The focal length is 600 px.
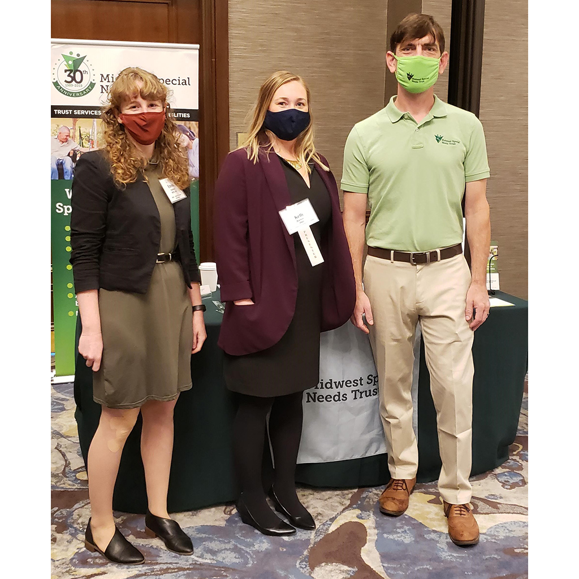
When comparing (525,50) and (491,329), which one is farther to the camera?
(525,50)

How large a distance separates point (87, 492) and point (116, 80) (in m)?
1.56

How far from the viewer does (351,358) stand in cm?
222

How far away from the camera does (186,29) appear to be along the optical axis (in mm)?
3910

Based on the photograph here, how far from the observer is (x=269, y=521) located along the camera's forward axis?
6.64 ft

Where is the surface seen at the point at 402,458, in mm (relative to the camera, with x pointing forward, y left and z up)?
(2215, -419, -629)

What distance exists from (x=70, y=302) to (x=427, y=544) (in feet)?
8.36

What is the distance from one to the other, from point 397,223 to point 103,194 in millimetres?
930

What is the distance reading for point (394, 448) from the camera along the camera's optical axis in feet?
7.24

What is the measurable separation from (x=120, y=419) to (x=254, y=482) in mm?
529

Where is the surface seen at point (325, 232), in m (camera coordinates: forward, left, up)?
(1.95, -0.12, 0.19)

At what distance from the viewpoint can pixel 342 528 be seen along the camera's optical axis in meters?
2.07

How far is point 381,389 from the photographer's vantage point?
216 cm

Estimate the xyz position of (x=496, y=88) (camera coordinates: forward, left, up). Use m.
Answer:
(4.05, -1.41, 1.37)

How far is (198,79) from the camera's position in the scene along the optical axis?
3713 millimetres

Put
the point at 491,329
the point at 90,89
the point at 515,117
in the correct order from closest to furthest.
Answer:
the point at 491,329 < the point at 90,89 < the point at 515,117

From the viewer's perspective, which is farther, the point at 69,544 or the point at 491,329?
the point at 491,329

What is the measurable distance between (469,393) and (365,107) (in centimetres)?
264

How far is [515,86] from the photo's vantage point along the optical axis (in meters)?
4.08

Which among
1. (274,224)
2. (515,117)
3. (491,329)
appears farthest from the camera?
(515,117)

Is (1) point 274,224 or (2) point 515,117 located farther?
(2) point 515,117

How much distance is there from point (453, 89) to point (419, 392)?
84.4 inches

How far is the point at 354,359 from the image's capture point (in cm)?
223
